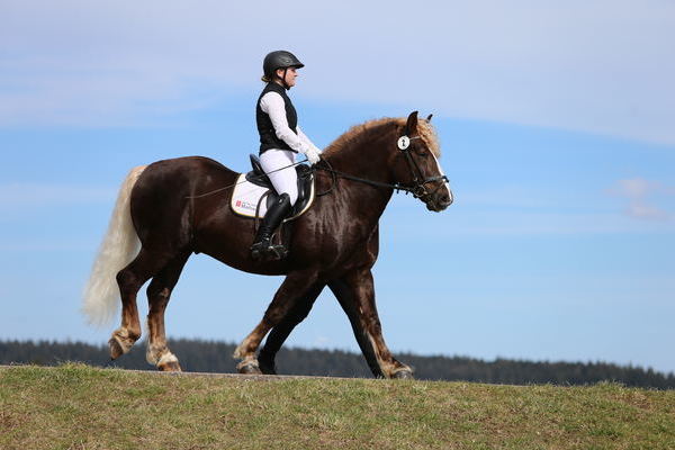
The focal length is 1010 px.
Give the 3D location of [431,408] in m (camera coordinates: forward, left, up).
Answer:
(12.20, -1.13, -2.21)

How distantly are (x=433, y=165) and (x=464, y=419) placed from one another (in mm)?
3198

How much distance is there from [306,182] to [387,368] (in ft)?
8.85

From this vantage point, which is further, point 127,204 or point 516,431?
point 127,204

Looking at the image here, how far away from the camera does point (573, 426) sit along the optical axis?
12203 millimetres

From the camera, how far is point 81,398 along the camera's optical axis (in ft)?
40.2

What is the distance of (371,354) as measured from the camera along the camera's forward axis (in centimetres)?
1405

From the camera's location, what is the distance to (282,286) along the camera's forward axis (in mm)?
13094

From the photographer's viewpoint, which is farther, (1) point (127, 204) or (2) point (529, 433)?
(1) point (127, 204)

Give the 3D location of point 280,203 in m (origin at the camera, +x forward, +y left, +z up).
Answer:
(12.91, 0.72, 0.28)

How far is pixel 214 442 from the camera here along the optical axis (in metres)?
11.1

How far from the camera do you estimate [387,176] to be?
1330 centimetres

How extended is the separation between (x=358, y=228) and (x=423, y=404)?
245cm

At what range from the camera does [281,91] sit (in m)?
13.5

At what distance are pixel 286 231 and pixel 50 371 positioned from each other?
137 inches

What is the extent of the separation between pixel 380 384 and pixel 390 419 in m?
1.06

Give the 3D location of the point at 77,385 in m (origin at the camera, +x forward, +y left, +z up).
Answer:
(12.55, 3.22, -1.98)

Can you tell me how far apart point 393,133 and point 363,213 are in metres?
1.11

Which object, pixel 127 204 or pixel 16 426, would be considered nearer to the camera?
pixel 16 426

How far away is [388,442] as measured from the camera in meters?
11.2

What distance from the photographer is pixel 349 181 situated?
1339 centimetres
